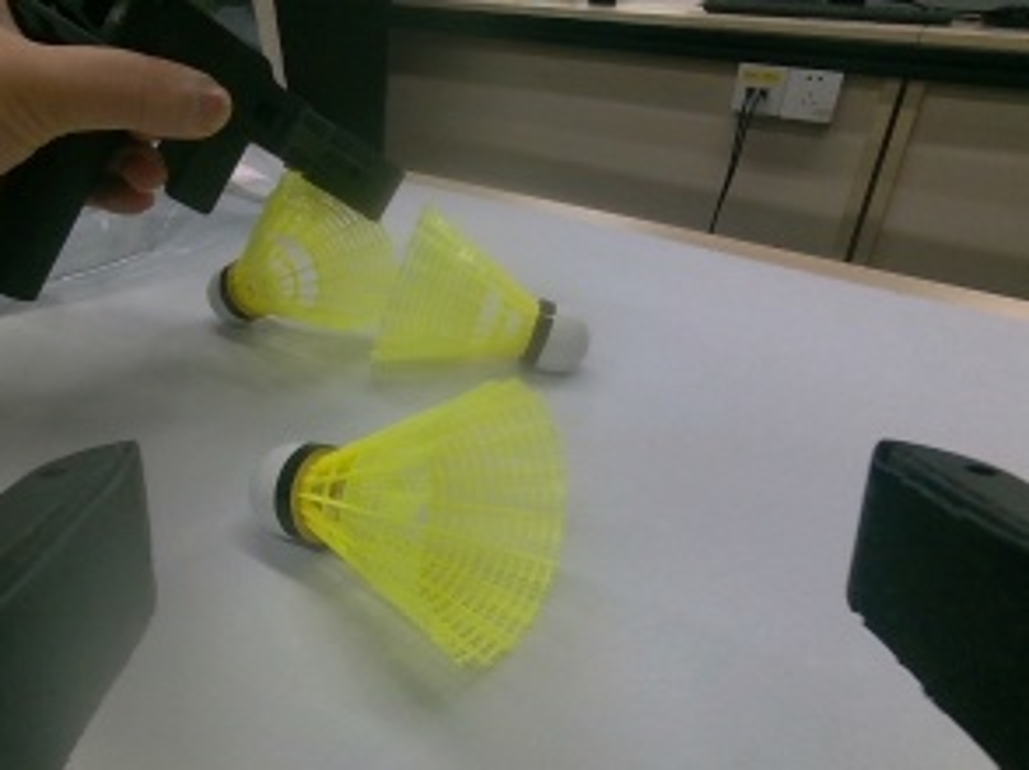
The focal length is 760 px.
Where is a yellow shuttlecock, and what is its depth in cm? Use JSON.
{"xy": [463, 498], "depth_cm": 19.7}
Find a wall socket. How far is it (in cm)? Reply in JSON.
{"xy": [803, 92], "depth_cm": 132.0}
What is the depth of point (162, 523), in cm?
21.8
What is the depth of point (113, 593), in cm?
7.8
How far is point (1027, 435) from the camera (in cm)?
27.2
